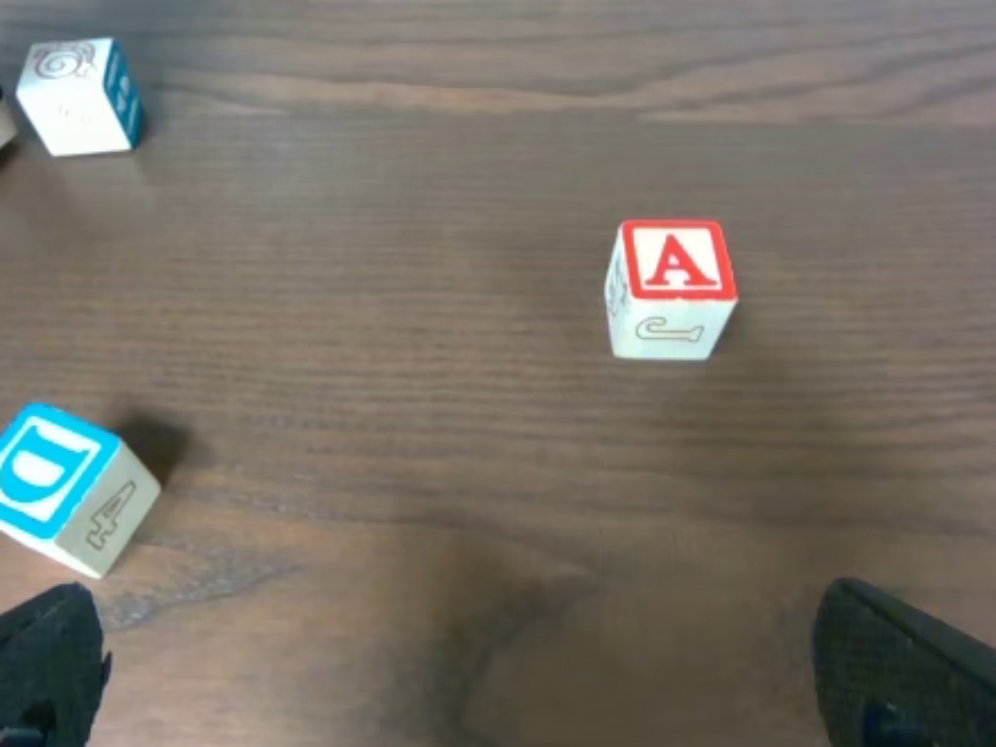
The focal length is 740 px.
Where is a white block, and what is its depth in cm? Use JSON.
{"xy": [78, 91], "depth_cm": 25.4}
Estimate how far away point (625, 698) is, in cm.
17.6
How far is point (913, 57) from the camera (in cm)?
29.9
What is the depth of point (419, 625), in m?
0.185
